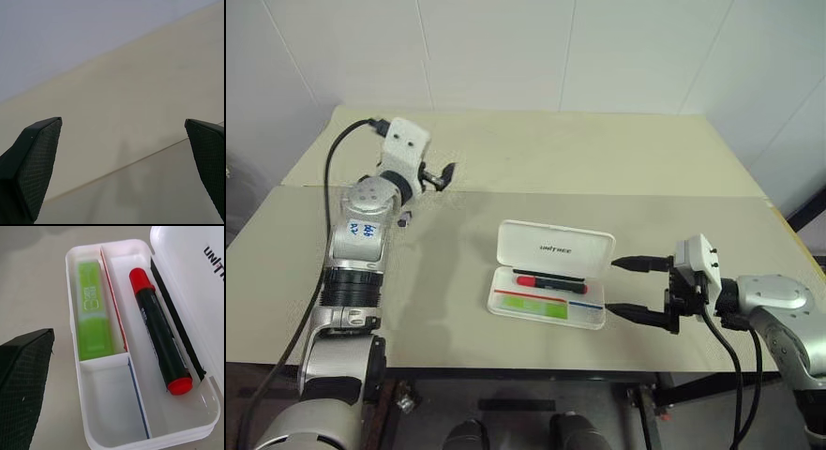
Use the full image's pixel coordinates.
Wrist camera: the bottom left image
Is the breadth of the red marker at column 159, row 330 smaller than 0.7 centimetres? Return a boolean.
False
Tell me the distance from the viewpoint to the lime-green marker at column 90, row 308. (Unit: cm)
22.4 centimetres
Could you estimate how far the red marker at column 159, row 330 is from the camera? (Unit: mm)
203 millimetres
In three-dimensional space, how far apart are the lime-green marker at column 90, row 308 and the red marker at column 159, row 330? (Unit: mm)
62 millimetres
